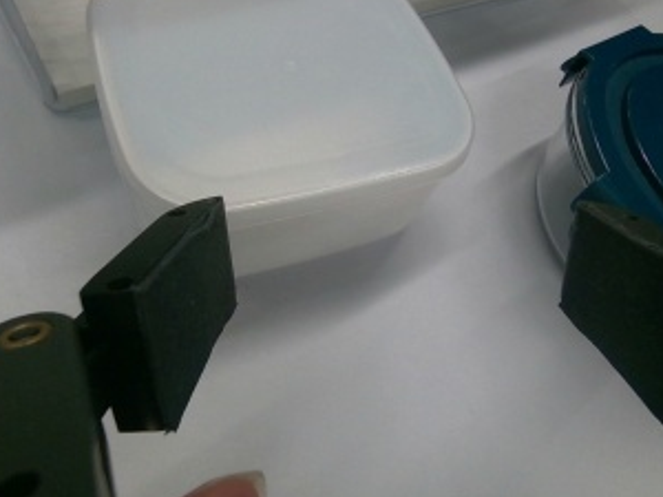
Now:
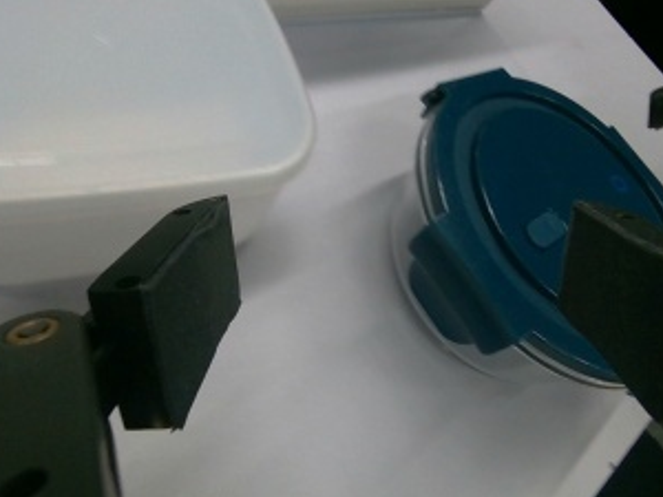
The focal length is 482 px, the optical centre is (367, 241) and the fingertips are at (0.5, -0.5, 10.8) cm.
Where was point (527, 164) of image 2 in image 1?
out of view
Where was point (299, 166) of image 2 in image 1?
[464, 155]
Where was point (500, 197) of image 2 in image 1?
[658, 152]
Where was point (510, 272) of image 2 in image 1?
out of view
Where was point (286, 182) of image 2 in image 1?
[452, 171]
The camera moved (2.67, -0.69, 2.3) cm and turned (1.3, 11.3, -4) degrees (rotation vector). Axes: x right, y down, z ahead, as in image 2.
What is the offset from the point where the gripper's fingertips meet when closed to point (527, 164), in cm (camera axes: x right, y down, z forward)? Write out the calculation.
In image 1: out of view, so can't triangulate
Depth by eye ≈ 20.6 cm
Right of the camera = (x − centre x) × depth ÷ focal length = (527 − 367) × 20.6 ÷ 482 = 6.8 cm
Down from the camera = (y − centre y) × depth ÷ focal length = (164 − 241) × 20.6 ÷ 482 = -3.3 cm
From the fingertips = (right, down, depth) − fingertips = (6.8, -3.3, 20.6) − (0.5, -0.5, 10.8) = (6.3, -2.8, 9.8) cm
If I closed now, would that point be between the fingertips? no
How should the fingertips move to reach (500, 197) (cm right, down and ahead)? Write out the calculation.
In image 1: (658, 152)
Lens distortion: small
Corrected for the turn = (658, 152) rotated by (-1.3, -11.3, 4) degrees = (545, 186)
Shift in x = 545 − 500 = 45 px
Pixels from centre = 545 − 367 = 178 px
Depth = (focal length × move right − pixels from centre × move ahead) ÷ shift = (482 × 2.67 − 178 × 2.3) ÷ 45 = (1286.94 − 409.4) ÷ 45 = 877.54 ÷ 45 = 19.5 cm
Right of the camera = (x − centre x) × depth ÷ focal length = (500 − 367) × 19.5 ÷ 482 = 5.4 cm
Down from the camera = (y − centre y) × depth ÷ focal length = (197 − 241) × 19.5 ÷ 482 = -1.8 cm
From the fingertips = (right, down, depth) − fingertips = (5.4, -1.8, 19.5) − (0.5, -0.5, 10.8) = (4.9, -1.3, 8.7) cm
If I closed now, would that point be between the fingertips? no
